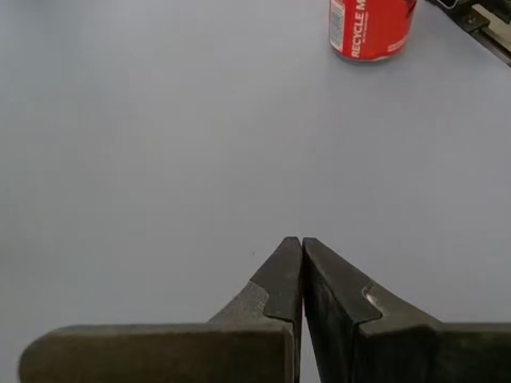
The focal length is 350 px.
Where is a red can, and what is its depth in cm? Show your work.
Position in the image: (369, 22)
Edges: (329, 30), (408, 30)
Apparent span = 408 − 329 = 79 px
True span ≈ 6.1 cm
Distance from the camera = focal length × true span / apparent span = 350 × 6.1 / 79 = 27.0 cm
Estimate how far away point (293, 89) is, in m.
0.281
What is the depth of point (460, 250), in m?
0.199
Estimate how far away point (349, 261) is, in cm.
20.5
